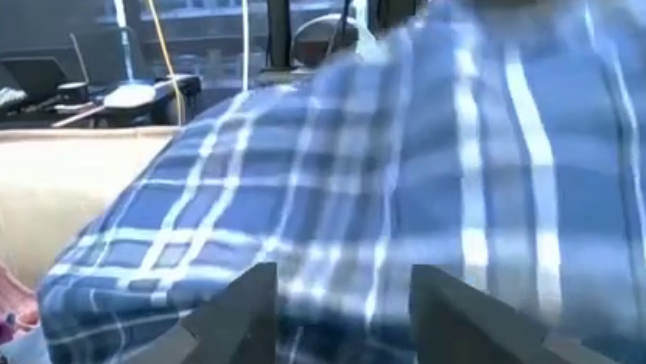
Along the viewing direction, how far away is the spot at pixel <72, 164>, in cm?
About 42.4 centimetres.
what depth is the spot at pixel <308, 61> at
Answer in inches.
About 41.9 inches.
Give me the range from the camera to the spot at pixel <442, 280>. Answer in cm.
About 9.4 centimetres.
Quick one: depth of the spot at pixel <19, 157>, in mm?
About 421 millimetres.
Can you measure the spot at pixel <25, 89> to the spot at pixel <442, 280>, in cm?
About 248.5 centimetres.
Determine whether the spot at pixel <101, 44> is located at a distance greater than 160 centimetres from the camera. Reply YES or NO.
YES.
